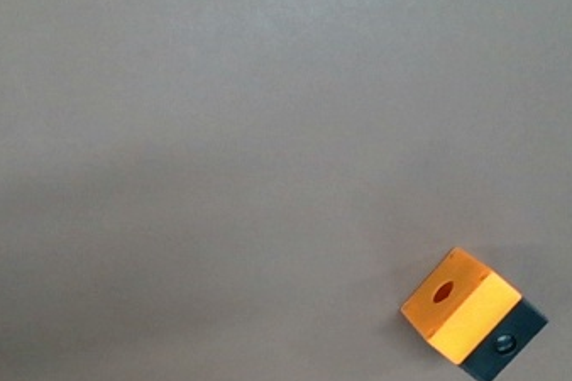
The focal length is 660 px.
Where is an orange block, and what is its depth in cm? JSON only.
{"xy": [464, 297], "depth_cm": 49.6}
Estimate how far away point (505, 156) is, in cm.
53.1
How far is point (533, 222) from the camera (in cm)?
55.0
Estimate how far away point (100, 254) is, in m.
0.537
